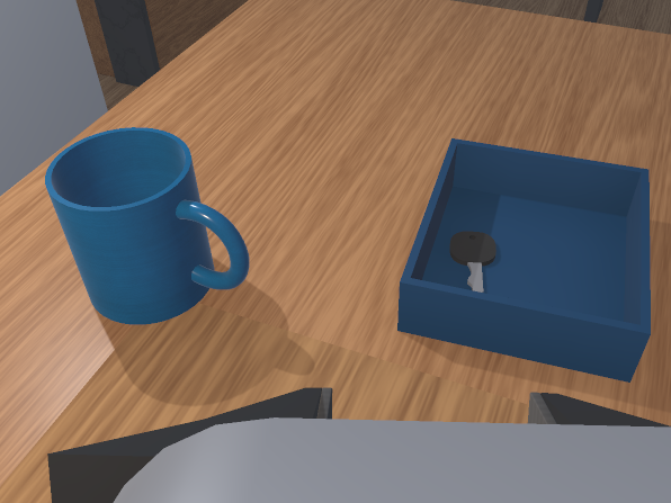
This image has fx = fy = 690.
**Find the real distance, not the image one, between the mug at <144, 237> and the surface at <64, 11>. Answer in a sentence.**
It's about 69.1 cm.

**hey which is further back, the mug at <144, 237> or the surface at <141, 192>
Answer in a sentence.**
The farther one is the surface at <141, 192>.

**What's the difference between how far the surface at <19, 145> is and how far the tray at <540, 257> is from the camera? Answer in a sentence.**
It's 48.6 cm deeper.

